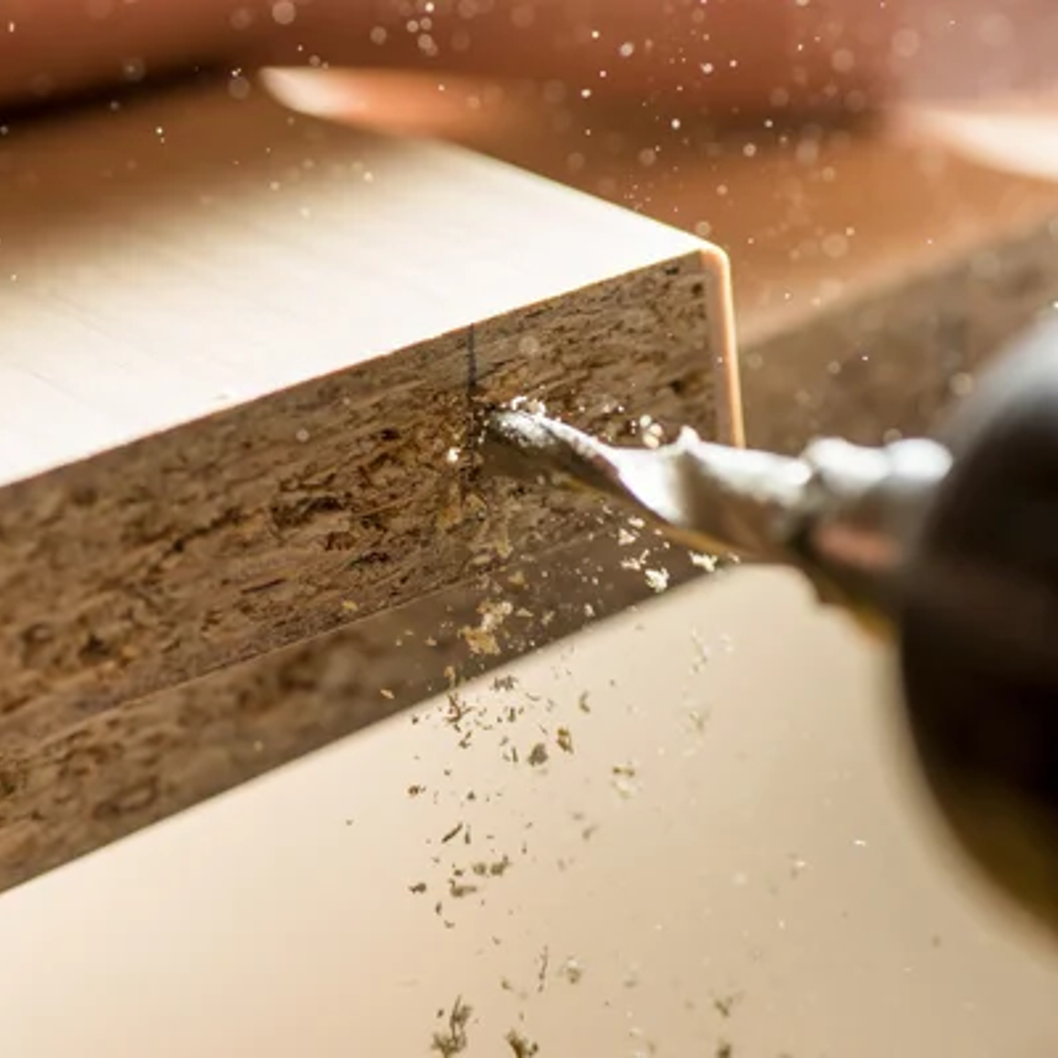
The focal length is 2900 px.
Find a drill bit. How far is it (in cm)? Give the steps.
Location: (747, 498)
Opposite edges: (482, 445), (911, 530)
Size in the image = √((911 − 482)² + (530 − 445)²) = 437 px
Physical size ≈ 3.0 cm
Distance = focal length × physical size / size in the image = 2900 × 3.0 / 437 = 19.9 cm
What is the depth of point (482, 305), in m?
0.239
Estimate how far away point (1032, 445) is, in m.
0.166
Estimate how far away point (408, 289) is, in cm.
24.3
